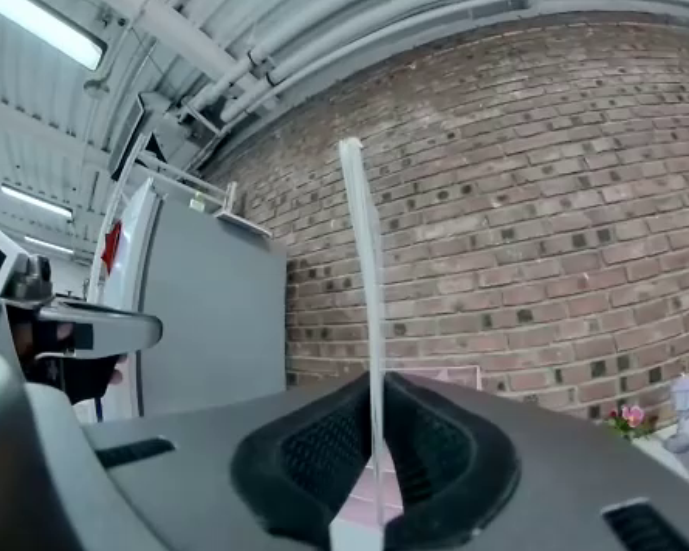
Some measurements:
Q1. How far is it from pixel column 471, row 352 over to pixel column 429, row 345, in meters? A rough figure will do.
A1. I'd say 0.12 meters.

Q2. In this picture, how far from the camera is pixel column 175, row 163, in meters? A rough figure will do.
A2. Roughly 1.78 meters.

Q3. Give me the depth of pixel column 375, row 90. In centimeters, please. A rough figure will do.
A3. 97 centimeters from the camera.

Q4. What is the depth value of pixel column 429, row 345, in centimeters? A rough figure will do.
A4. About 65 centimeters from the camera.

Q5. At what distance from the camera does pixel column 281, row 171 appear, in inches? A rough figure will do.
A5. It's 48 inches away.

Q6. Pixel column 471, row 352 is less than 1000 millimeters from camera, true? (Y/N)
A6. Y

